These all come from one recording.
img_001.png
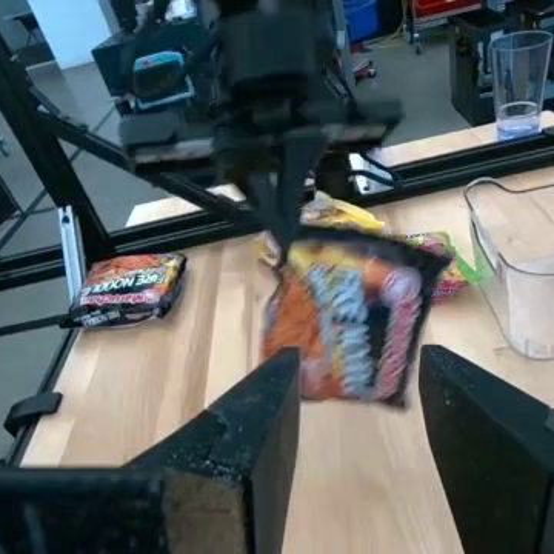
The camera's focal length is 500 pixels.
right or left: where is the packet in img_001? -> Left.
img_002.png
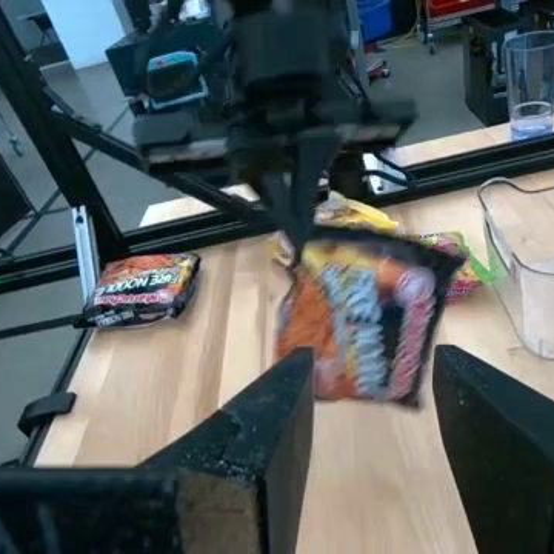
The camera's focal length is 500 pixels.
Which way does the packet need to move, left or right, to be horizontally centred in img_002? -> Right.
